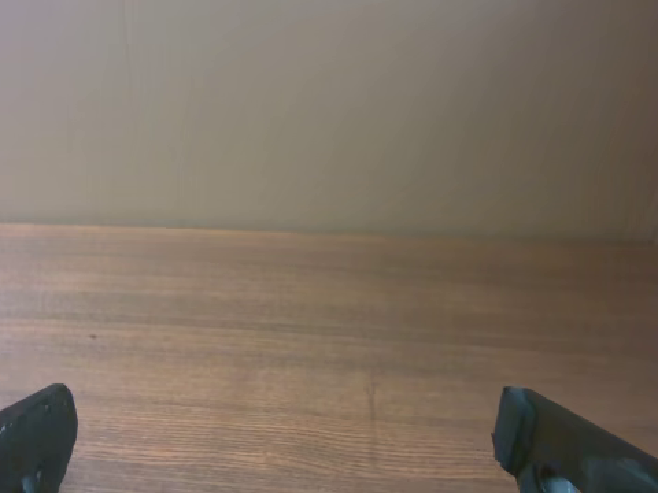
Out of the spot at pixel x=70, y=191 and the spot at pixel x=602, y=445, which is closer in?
spot at pixel x=602, y=445
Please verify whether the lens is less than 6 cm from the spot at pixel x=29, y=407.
no
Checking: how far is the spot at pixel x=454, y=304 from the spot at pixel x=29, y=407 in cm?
44.6
